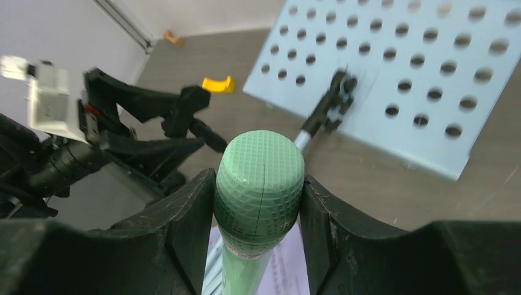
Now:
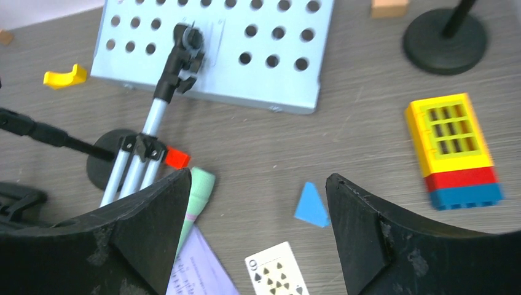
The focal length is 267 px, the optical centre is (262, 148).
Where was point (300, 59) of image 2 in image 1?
[452, 125]
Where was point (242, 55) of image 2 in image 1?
[389, 106]
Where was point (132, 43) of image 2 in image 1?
[284, 72]
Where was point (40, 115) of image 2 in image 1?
hidden
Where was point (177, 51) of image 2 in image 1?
[331, 94]
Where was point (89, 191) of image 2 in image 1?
hidden
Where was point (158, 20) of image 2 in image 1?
[313, 57]
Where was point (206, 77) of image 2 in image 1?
[348, 118]
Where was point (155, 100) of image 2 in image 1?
[301, 131]
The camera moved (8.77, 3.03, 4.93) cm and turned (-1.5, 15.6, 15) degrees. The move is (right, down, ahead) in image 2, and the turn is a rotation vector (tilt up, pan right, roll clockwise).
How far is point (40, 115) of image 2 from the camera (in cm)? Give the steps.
Same point in image 1: hidden, so can't triangulate
Depth ≈ 52.9 cm
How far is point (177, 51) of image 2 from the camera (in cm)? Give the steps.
Same point in image 1: (331, 94)
Lens distortion: small
Corrected for the turn = (331, 94) rotated by (1.5, -15.6, -15) degrees = (241, 82)
Parallax in x = 241 - 177 = 64 px
Pixels from centre = 241 - 262 = -21 px
Depth = (focal length × move right - pixels from centre × move ahead) / parallax = (267 × 8.77 - (-21) × 4.93) / 64 = (2341.59 - (-103.53)) / 64 = 2445.12 / 64 = 38.2 cm
